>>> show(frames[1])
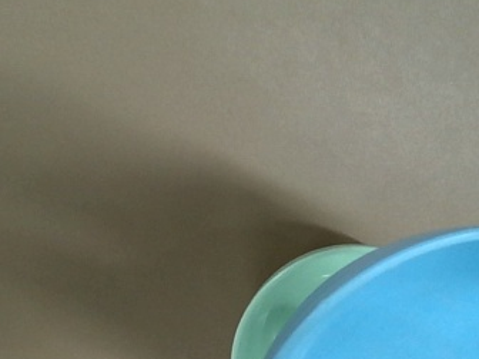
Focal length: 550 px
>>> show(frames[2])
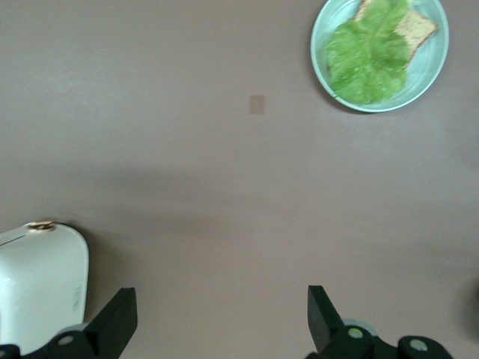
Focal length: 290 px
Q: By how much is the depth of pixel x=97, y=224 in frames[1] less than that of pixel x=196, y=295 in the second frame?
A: 19.2 cm
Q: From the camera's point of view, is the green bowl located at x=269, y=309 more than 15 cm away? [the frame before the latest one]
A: yep
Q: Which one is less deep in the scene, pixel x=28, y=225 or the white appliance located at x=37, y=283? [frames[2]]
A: the white appliance located at x=37, y=283
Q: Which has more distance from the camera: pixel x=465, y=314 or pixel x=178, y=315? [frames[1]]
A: pixel x=178, y=315
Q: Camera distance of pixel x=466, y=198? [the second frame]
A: 46.8 cm
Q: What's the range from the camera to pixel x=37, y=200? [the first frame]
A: 32.8 cm
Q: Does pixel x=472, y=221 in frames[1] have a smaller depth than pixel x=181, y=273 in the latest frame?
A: yep
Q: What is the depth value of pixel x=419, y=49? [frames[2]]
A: 43.4 cm
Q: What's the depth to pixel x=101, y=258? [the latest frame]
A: 52.5 cm
